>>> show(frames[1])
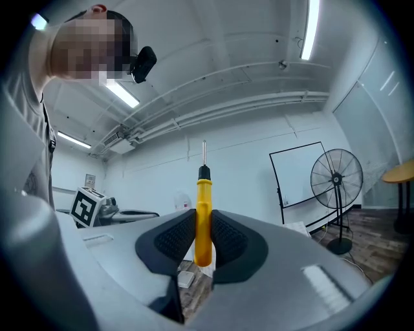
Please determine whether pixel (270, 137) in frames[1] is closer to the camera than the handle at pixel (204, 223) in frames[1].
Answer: no
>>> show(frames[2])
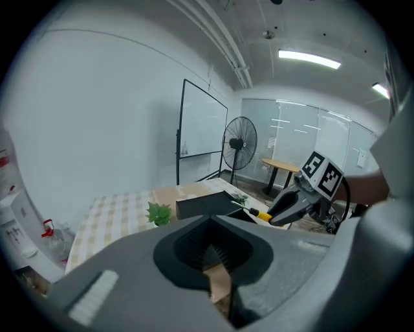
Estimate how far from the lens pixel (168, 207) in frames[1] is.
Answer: 168 centimetres
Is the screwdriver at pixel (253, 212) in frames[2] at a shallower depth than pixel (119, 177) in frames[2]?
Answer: yes
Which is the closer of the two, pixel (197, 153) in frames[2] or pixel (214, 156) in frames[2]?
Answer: pixel (197, 153) in frames[2]
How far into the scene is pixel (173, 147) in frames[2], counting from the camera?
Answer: 121 centimetres
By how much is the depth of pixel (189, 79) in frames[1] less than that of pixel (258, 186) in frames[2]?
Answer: 68 centimetres
